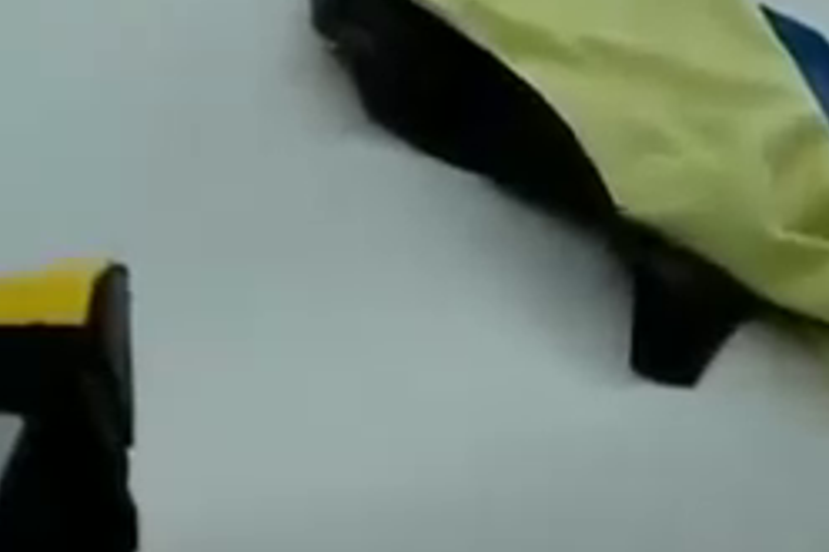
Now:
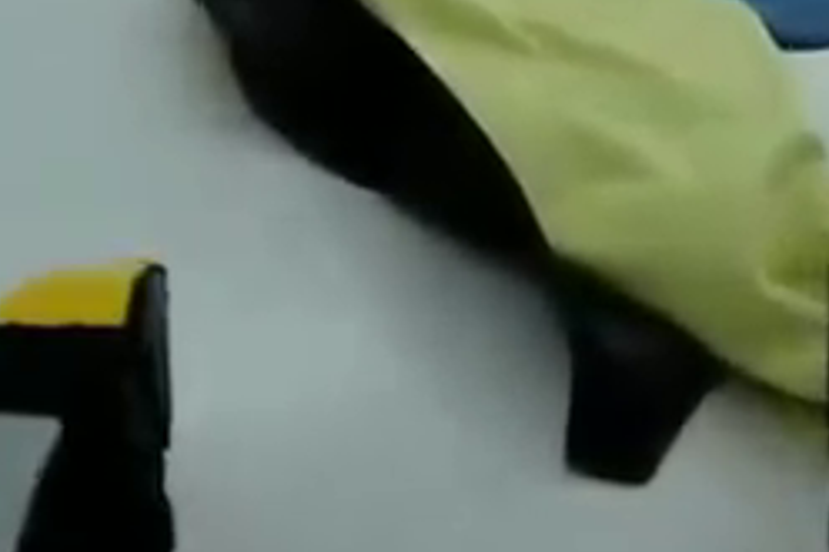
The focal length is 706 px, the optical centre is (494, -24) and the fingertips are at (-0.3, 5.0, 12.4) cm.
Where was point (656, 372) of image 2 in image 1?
[702, 297]
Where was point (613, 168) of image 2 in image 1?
[660, 148]
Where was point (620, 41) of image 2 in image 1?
[661, 50]
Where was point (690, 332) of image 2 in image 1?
[730, 272]
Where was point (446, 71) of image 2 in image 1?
[530, 77]
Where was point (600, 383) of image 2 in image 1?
[656, 305]
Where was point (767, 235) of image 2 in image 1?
[794, 196]
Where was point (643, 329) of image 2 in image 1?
[691, 266]
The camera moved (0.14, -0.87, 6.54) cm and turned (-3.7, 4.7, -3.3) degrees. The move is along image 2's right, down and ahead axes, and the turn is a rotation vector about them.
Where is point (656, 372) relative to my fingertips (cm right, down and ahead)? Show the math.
Same point in image 1: (702, 297)
Lens distortion: too large to triangulate
Estimated depth ≈ 17.5 cm
Right of the camera ≈ 4.6 cm
Down from the camera ≈ 11.3 cm
Offset = (right, down, depth) - fingertips = (4.6, 11.3, 17.5) - (-0.3, 5.0, 12.4) = (4.9, 6.3, 5.1) cm
Between the fingers? no
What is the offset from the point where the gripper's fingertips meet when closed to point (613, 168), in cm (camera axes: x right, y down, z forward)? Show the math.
Same point in image 1: (660, 148)
Lens distortion: small
Corrected for the turn = (660, 148) rotated by (3.7, -4.7, 3.3) degrees = (590, 106)
Parallax in y = 106 - 168 = -62 px
Pixels from centre = 106 - (-24) = 130 px
Depth = (focal length × move down - pixels from centre × move ahead) / parallax = (706 × (-0.87) - 130 × 6.54) / (-62) = (-614.22 - 850.2) / (-62) = -1464.42 / (-62) = 23.6 cm
Right of the camera ≈ 4.1 cm
Down from the camera ≈ 6.7 cm
Offset = (right, down, depth) - fingertips = (4.1, 6.7, 23.6) - (-0.3, 5.0, 12.4) = (4.4, 1.7, 11.2) cm
Between the fingers? no
